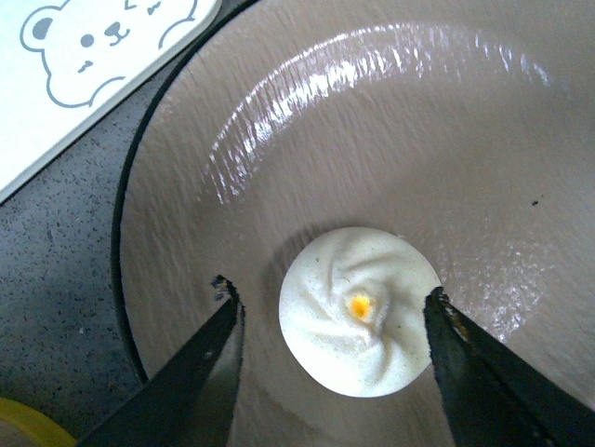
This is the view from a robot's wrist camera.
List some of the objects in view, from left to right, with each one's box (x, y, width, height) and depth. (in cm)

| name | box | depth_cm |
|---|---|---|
| white bear cutting board | [0, 0, 221, 202] | 23.2 |
| brown round pan | [115, 0, 480, 446] | 15.3 |

